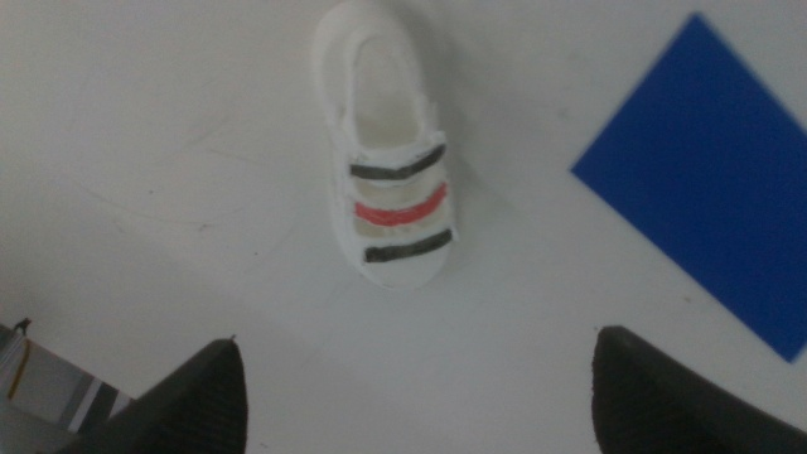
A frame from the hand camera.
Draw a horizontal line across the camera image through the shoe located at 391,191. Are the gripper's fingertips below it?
Yes.
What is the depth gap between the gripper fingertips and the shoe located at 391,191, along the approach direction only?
The shoe located at 391,191 is 13.3 cm ahead.
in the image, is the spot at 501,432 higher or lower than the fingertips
In the image, the spot at 501,432 appears lower than the fingertips.
